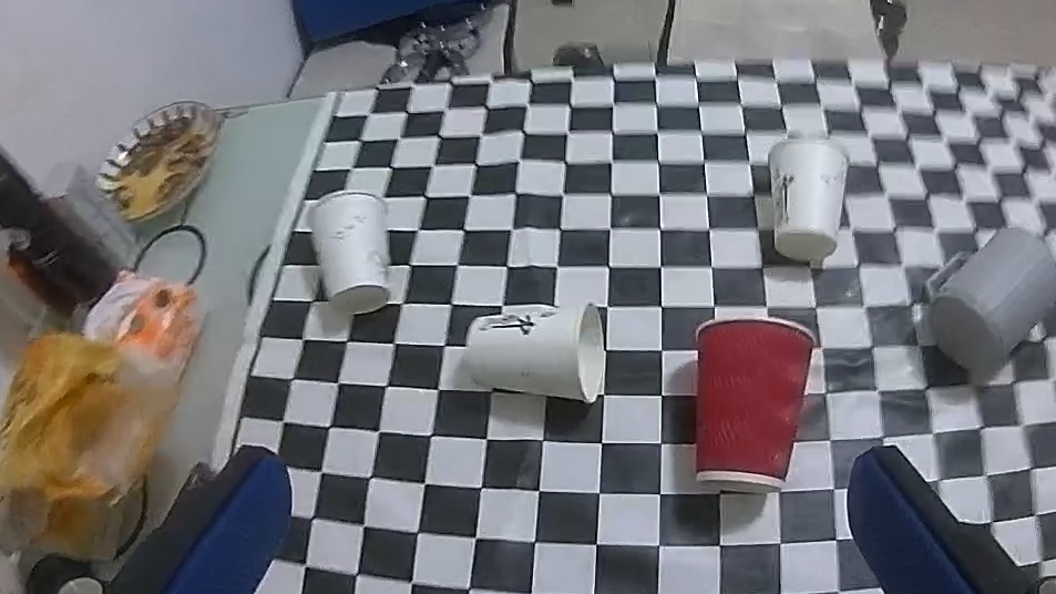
In the image, which direction should the red cup at pixel (754, 367) be nudged to increase its distance from the white paper cup at pixel (532, 347), right or left?
Answer: Right.
Turn this picture upside down. Is the white paper cup at pixel (532, 347) then on the right or left of the red cup at pixel (754, 367)?
Answer: Right.
